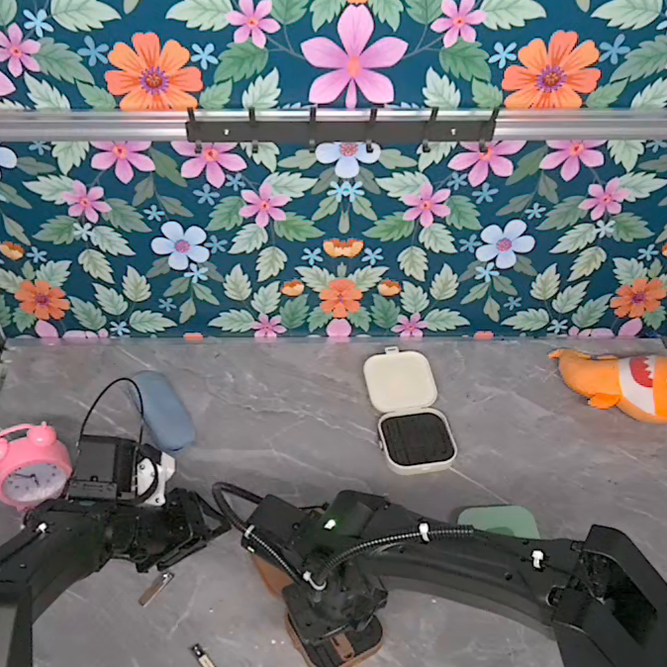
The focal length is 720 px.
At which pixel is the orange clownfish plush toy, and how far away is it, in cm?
(646, 388), 106.0 cm
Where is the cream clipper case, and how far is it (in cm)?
(416, 436), 109.8 cm
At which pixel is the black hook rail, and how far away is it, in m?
(371, 131), 0.936 m
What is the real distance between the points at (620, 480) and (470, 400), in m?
0.249
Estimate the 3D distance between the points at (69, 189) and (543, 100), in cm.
65.9
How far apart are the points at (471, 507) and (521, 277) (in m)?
0.396
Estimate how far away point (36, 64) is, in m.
0.899
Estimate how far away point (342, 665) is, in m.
0.873
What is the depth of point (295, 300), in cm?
119.6
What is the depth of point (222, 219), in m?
1.085
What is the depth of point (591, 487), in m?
1.056
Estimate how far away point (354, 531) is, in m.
0.630
